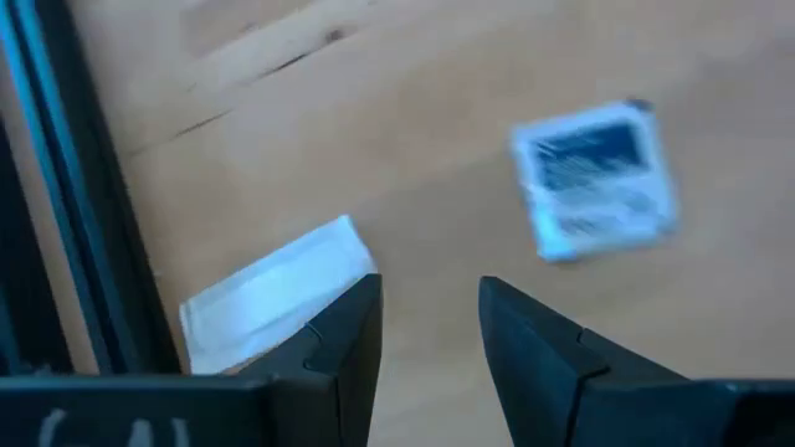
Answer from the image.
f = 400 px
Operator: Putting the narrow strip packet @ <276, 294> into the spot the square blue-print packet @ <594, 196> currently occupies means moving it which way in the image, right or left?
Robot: right
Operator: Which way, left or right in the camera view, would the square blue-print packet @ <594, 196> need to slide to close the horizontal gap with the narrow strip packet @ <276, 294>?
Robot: left
